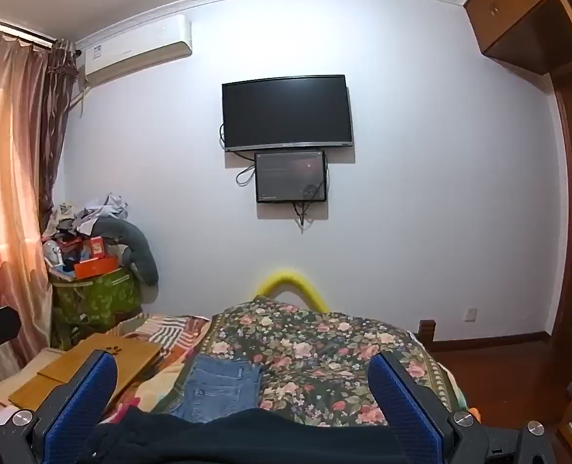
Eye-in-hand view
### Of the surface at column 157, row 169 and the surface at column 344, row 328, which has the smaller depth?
The nearer one is the surface at column 344, row 328.

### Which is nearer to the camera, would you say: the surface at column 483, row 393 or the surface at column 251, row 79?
That's the surface at column 483, row 393.

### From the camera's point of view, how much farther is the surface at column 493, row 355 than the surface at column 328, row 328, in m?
Estimated 0.68 metres.

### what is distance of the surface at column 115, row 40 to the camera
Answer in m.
Roughly 1.56 metres.

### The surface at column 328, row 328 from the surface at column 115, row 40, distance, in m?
Close to 2.21 metres.

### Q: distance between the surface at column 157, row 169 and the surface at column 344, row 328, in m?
Approximately 1.50 metres.

